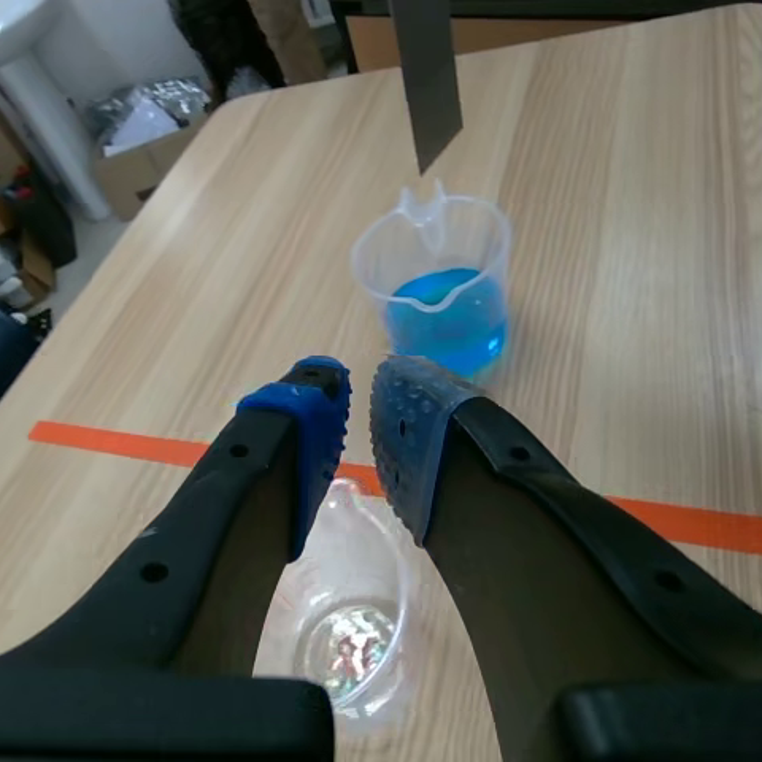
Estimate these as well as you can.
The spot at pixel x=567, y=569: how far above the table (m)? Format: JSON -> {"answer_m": 0.232}
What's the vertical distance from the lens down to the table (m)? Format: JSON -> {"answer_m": 0.318}
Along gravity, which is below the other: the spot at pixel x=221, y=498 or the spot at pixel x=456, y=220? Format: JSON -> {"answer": "spot at pixel x=456, y=220"}
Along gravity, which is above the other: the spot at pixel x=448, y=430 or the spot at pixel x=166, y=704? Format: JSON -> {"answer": "spot at pixel x=166, y=704"}
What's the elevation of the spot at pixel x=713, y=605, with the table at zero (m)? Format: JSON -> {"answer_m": 0.236}
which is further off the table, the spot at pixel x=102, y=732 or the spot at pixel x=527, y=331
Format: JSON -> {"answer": "spot at pixel x=102, y=732"}
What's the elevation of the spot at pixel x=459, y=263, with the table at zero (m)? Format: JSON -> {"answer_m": 0.040}
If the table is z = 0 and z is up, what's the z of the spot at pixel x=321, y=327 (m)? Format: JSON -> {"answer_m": 0.000}
